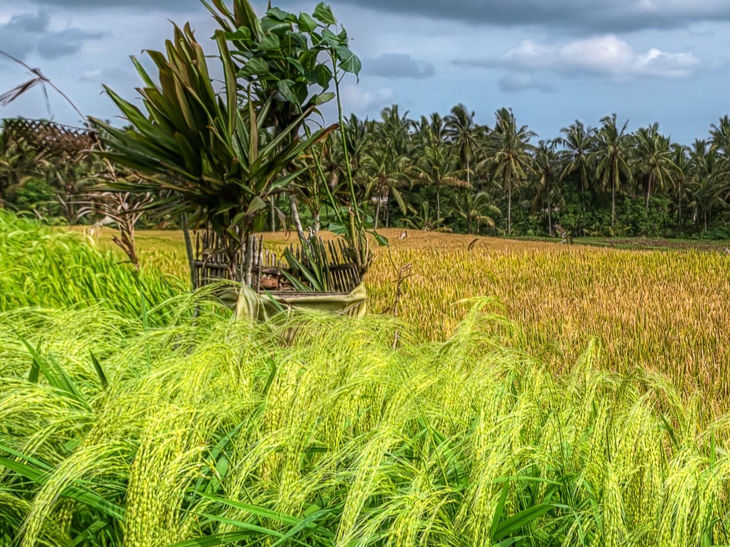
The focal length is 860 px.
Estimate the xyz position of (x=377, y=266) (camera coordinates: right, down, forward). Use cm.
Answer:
(28, -7, 1425)

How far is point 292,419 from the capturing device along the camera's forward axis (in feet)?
6.40

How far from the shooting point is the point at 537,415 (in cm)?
246

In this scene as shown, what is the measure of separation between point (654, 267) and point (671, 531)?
14266 mm

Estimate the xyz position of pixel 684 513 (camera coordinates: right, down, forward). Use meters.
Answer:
(0.56, 0.42, 1.42)

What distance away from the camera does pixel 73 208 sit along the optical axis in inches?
712

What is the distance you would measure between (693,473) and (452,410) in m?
0.94

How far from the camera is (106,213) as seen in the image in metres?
6.74

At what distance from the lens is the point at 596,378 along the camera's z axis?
276cm

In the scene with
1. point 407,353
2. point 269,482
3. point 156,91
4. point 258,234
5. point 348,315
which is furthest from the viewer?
point 258,234

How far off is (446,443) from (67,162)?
11.9 metres

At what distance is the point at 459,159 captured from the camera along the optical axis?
8031 cm

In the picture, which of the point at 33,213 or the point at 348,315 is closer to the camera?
the point at 348,315

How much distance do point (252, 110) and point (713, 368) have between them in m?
3.64

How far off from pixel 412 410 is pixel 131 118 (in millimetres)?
4625

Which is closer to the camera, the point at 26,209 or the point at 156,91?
the point at 156,91

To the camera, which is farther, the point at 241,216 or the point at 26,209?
the point at 26,209

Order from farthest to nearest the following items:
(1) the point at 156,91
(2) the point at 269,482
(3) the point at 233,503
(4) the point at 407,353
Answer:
(1) the point at 156,91
(4) the point at 407,353
(2) the point at 269,482
(3) the point at 233,503

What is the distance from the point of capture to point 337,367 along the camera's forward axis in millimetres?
2627

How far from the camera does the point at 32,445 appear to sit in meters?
1.70

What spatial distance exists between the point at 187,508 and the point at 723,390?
4020 millimetres

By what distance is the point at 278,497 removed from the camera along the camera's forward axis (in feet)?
5.33

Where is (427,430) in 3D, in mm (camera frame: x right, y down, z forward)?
(157, 383, 2079)
